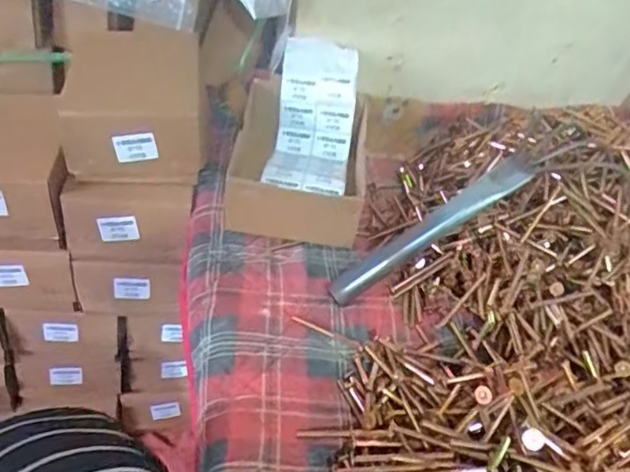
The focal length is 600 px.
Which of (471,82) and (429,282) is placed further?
(471,82)

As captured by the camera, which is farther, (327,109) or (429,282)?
(327,109)

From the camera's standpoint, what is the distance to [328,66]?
2.275 ft

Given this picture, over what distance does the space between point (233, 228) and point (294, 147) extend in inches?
6.35

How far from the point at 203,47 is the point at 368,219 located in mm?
406

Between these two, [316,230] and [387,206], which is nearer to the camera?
[316,230]

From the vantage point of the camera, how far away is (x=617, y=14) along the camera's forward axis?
2.522 feet

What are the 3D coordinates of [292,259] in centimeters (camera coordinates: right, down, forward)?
(-2.2, 2.4, 59.2)

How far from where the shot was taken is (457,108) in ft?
2.609

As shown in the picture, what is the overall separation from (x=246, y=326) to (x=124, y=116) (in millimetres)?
234

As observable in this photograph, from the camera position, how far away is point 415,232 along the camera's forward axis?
21.94 inches

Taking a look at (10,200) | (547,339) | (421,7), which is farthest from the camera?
(421,7)

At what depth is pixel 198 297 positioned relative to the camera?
0.548 meters

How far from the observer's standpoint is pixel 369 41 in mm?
730

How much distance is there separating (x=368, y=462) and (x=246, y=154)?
39.7 centimetres

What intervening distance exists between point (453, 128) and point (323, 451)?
0.508 meters

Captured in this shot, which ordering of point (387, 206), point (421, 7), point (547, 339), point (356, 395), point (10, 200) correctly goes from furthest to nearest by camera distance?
point (421, 7) > point (387, 206) > point (10, 200) > point (547, 339) > point (356, 395)

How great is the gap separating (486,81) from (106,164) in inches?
19.71

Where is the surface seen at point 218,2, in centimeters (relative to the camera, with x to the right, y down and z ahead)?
(-13.6, -32.8, 84.0)

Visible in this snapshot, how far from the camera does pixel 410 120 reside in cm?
78.5

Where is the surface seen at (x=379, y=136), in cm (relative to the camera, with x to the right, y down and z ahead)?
(8.4, -13.0, 77.8)

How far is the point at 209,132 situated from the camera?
0.682m

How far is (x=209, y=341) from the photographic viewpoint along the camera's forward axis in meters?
0.507
